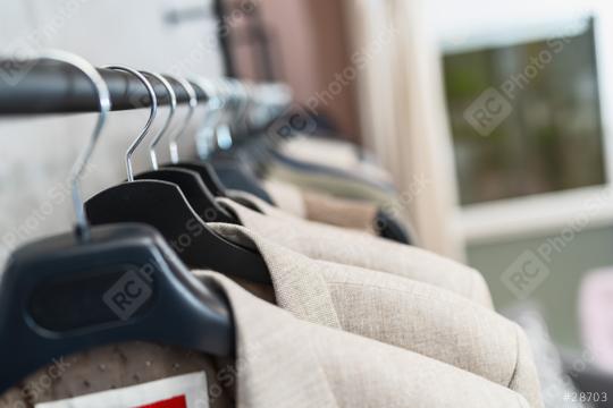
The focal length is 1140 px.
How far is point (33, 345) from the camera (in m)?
0.672
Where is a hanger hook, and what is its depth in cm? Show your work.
Pixel: (95, 134)
Opposite edges: (80, 57), (86, 238)
Span in the image = √((86 - 80)² + (238 - 57)²) = 181 px
Real span ≈ 10.8 cm
Distance = focal length · real span / span in the image = 1140 · 10.8 / 181 = 68.0 cm
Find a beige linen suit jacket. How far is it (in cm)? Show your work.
Pixel: (359, 248)
Opposite edges: (220, 203), (488, 289)
Span in the image = √((488 - 220)² + (289 - 203)²) = 281 px
Real span ≈ 22.5 cm
Distance = focal length · real span / span in the image = 1140 · 22.5 / 281 = 91.3 cm
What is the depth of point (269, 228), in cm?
86.8
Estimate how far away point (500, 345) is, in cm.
82.3
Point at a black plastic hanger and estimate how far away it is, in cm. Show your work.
Pixel: (174, 219)
Opposite edges: (124, 183), (267, 282)
Span in the image = √((267 - 124)² + (282 - 183)²) = 174 px
Real span ≈ 12.0 cm
Distance = focal length · real span / span in the image = 1140 · 12.0 / 174 = 78.6 cm
